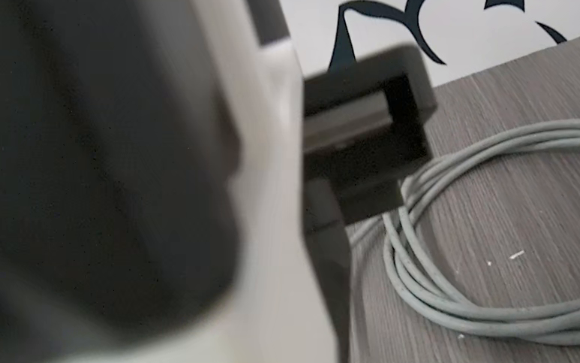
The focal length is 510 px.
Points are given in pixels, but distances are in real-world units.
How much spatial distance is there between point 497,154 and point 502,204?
0.190ft

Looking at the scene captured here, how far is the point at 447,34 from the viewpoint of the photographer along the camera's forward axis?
56.0cm

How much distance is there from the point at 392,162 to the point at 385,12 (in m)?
0.471

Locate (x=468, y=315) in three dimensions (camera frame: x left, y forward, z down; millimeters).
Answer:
(-105, 281, 74)

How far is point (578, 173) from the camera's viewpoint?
1.112 feet

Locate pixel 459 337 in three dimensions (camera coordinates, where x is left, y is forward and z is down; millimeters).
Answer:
(-98, 275, 85)

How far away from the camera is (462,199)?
0.364 m

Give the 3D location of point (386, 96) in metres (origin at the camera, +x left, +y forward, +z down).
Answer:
(-0.020, 0.105, -0.016)

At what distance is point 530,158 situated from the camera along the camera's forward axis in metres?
0.370

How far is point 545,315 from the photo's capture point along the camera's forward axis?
0.261 m

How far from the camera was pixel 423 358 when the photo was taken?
274 millimetres

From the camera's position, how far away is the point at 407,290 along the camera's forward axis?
0.315 meters

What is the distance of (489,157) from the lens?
15.33 inches

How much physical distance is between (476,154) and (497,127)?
0.141 feet

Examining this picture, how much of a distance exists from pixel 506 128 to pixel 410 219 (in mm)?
126

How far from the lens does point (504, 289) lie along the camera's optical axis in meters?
0.288

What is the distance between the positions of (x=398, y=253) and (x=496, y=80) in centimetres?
22.8
